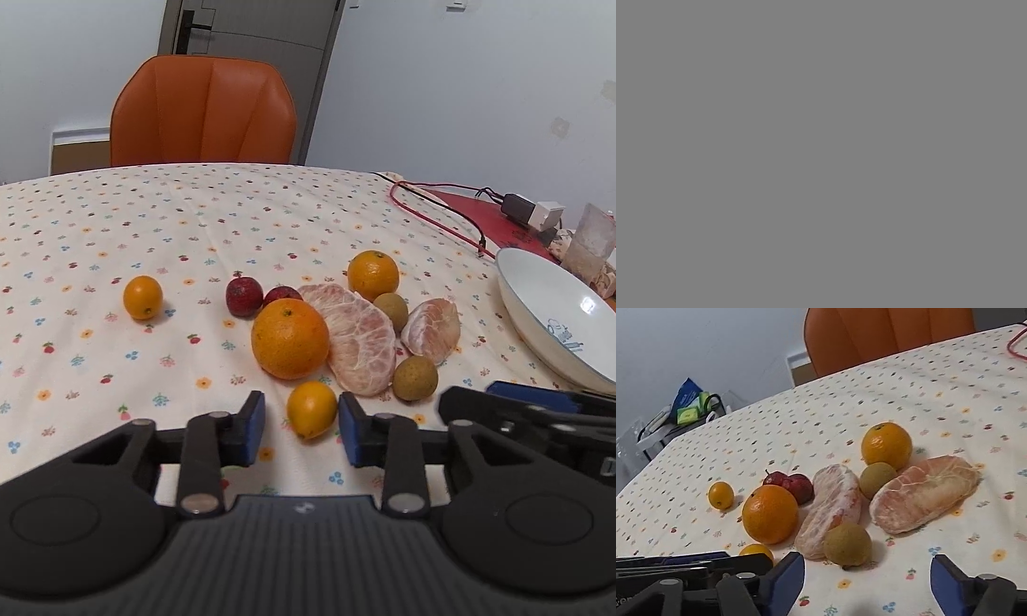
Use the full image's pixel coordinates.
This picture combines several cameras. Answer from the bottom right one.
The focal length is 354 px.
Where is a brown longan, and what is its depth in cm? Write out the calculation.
Pixel: (847, 543)
Endpoints: (822, 544), (871, 544)
Span in pixels = 871 - 822 = 49 px
Actual span ~ 2.9 cm
Distance = focal length * actual span / span in pixels = 354 * 2.9 / 49 = 21.0 cm
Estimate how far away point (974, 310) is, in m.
1.720
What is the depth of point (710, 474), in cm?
40.1
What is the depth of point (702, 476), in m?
0.406
